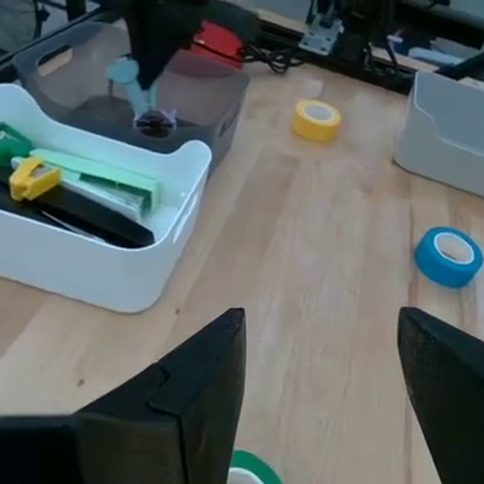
claw tip to the blue tape at (448, 270) distance ... 0.343 meters
gripper approach distance the green tape at (245, 461) ... 0.101 meters
lens-to-white bin at (110, 276) distance ... 0.293 meters
TCP correction for the green tape at (245, 461) ... 0.031 meters to the left; 0.152 meters down
L/R offset from the fingertips to the white bin at (110, 276) ... 0.125 meters to the left
